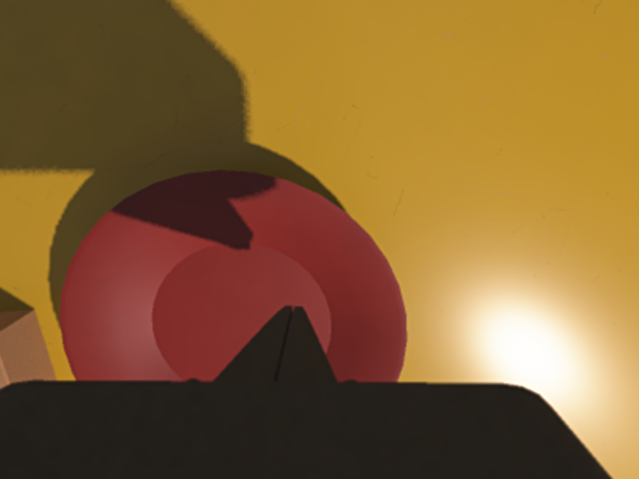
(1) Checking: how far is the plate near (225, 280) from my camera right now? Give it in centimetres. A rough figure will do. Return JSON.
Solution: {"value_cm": 18}
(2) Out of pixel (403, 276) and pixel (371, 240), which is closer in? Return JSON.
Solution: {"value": "pixel (371, 240)"}
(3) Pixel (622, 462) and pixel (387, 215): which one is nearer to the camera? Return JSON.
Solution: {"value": "pixel (387, 215)"}
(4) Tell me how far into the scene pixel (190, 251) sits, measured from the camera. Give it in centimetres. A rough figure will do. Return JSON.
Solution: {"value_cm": 18}
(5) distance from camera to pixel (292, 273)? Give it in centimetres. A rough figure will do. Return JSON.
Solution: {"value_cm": 18}
